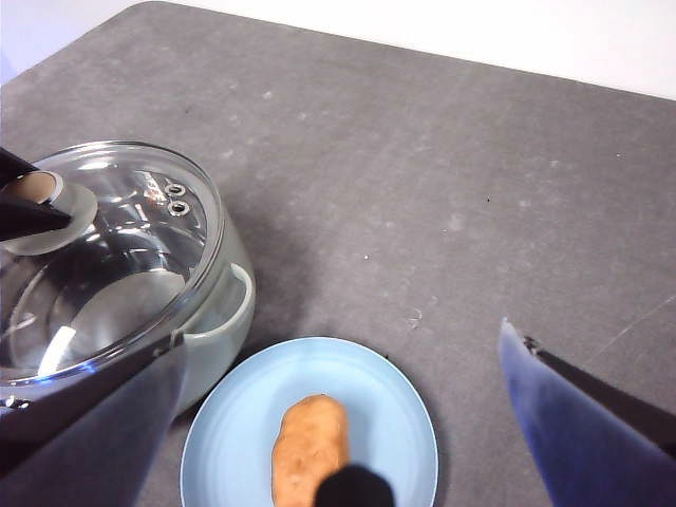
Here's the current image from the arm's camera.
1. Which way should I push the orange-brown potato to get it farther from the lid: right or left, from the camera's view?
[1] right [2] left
1
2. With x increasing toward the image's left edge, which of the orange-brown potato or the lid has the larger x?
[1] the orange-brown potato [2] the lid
2
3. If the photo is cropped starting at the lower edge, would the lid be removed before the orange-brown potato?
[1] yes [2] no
2
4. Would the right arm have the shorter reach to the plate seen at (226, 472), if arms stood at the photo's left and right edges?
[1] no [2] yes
1
